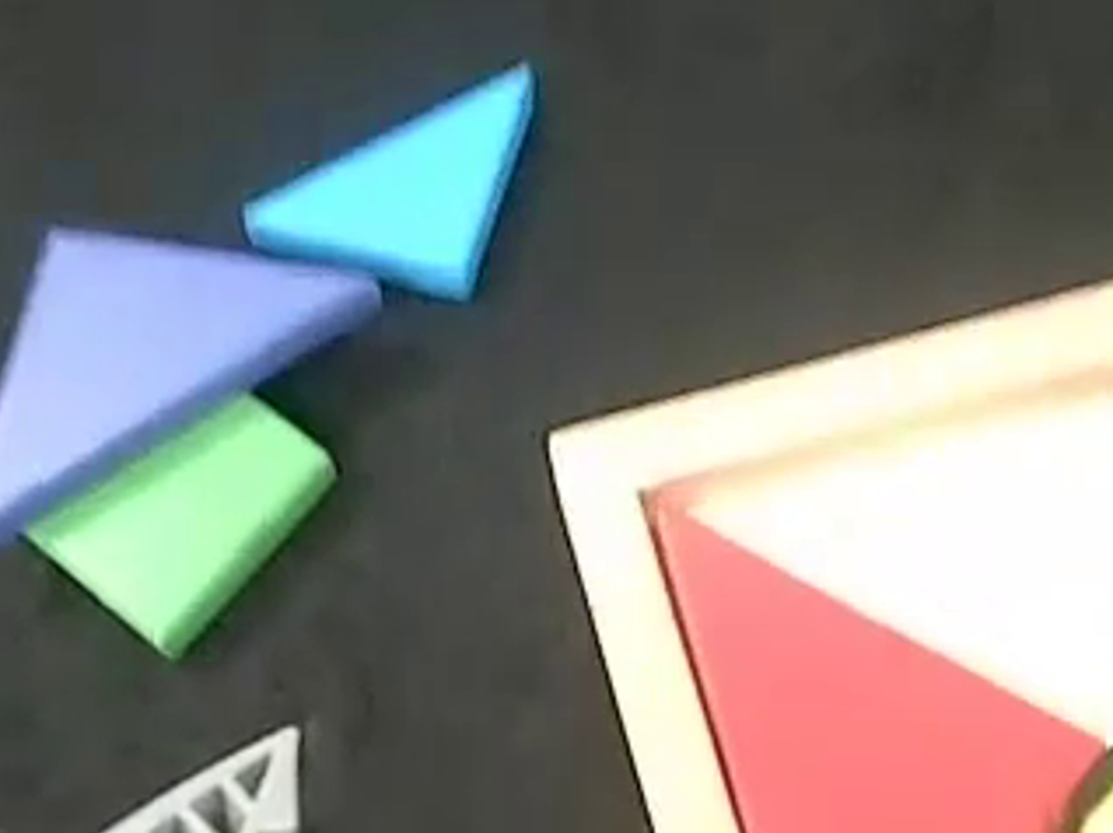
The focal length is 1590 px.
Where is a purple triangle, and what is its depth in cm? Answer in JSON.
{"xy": [138, 348], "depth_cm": 21.2}
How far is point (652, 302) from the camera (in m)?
0.222
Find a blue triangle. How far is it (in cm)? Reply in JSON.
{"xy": [414, 180], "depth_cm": 22.3}
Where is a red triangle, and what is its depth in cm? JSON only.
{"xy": [869, 831], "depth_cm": 19.2}
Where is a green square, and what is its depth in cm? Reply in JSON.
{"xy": [187, 516], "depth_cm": 21.2}
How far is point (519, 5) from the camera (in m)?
0.239
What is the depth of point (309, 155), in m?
0.236
